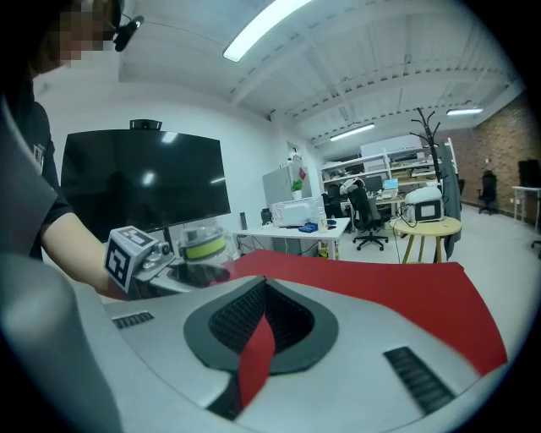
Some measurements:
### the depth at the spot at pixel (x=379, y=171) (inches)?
Looks like 105.6in.

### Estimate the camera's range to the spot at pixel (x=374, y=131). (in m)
Roughly 2.903m from the viewpoint.

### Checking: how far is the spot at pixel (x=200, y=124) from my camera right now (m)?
It's about 1.316m away.

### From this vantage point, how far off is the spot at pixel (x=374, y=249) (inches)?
It's about 69.2in away.

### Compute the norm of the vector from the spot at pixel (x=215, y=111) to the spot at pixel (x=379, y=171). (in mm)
~3930mm

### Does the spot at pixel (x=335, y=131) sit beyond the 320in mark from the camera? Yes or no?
No.

